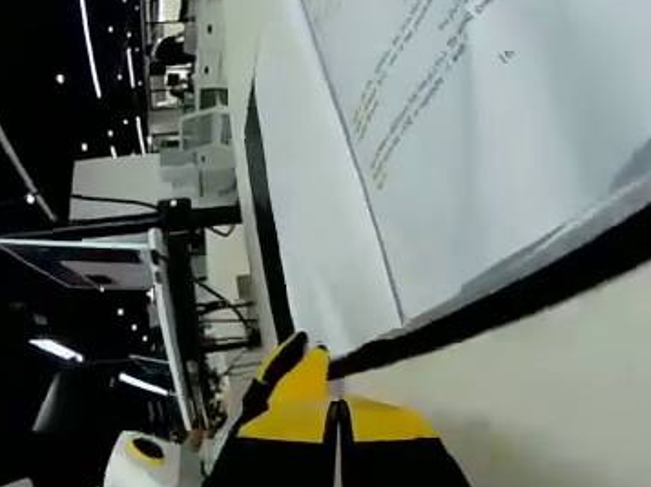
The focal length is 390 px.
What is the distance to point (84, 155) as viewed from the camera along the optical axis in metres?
4.447

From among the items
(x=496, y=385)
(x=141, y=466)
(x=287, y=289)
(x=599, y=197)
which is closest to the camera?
(x=599, y=197)

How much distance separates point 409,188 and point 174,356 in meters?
0.422

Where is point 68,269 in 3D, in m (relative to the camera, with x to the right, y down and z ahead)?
(-0.445, 0.047, 0.559)

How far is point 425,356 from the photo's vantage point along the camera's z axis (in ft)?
0.449

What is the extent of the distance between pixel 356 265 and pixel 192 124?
3.177 m

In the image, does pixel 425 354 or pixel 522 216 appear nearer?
pixel 522 216

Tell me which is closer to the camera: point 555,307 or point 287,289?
point 555,307

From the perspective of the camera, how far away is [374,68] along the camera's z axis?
0.123 m

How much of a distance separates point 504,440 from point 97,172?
16.691 feet

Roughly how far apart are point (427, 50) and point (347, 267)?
108mm

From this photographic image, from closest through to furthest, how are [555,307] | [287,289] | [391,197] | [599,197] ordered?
[599,197] < [555,307] < [391,197] < [287,289]

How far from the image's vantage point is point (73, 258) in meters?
0.486

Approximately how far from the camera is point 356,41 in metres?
0.134

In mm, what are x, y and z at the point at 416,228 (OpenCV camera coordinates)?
(27, -4, 114)

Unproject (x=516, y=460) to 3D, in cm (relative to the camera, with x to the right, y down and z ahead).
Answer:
(5.6, 6.4, 9.0)

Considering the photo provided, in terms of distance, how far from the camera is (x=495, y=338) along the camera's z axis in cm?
10.0

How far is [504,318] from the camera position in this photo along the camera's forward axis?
9.6 cm

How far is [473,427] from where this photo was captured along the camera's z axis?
4.33 inches

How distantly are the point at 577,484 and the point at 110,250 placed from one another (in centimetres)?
53.2

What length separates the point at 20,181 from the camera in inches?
114.72

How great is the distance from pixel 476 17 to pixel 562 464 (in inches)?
4.40

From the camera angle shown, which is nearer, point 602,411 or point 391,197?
point 602,411
